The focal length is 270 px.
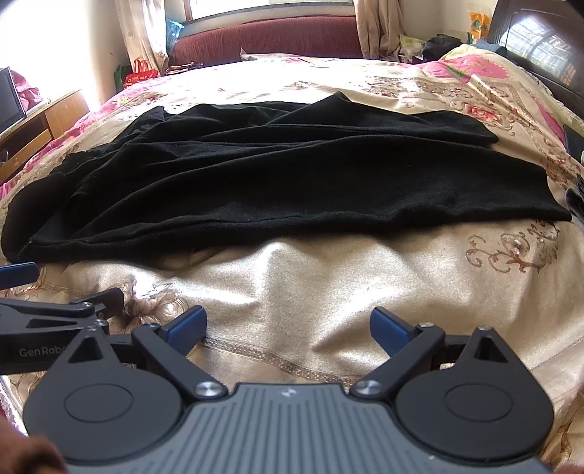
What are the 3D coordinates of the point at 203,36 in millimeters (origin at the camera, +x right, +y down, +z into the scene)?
(-697, -1753, 1721)

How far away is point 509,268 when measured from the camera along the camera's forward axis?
180 mm

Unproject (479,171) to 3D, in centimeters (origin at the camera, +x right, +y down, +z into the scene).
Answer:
(25.3, -9.5, 28.1)

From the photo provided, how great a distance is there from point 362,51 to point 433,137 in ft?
6.338

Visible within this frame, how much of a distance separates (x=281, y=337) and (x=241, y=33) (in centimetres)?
238.0

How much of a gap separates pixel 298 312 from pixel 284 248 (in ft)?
0.177

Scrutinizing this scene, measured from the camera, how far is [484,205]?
0.230 m

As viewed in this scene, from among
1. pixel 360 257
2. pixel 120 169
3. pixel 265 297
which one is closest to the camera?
pixel 265 297

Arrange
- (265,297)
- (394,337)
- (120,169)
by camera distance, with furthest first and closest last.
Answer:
(120,169), (265,297), (394,337)

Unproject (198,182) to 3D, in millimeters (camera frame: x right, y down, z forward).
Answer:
(-90, -64, 265)

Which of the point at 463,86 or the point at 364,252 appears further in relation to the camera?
the point at 463,86

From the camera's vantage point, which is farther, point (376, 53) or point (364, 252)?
point (376, 53)

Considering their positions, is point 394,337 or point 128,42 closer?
point 394,337

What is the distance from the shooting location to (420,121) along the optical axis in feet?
1.373

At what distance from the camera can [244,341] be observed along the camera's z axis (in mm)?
151

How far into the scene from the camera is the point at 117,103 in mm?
881

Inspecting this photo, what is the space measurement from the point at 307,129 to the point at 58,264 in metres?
0.359

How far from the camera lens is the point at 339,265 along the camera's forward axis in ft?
0.661

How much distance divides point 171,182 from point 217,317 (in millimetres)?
167

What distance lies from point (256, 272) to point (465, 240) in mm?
186

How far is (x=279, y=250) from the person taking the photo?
0.667 ft

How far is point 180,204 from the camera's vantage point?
256 mm

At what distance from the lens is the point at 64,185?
283mm
